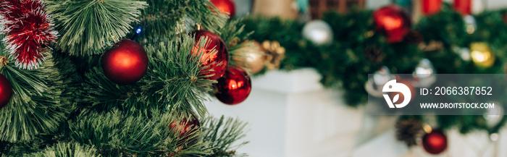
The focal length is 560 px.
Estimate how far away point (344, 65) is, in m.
1.283
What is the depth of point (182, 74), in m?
0.694
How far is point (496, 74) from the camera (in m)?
1.409
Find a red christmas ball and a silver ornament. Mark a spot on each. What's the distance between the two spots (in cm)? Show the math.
Red christmas ball: pixel (211, 54), depth ≈ 72.8 cm
Silver ornament: pixel (318, 32), depth ≈ 131.5 cm
Difference across the image ≈ 21.9 cm
Depth difference = 131.5 - 72.8 = 58.7 cm
Total distance = sqrt(difference across the image^2 + depth difference^2) = sqrt(21.9^2 + 58.7^2) = 62.7 cm
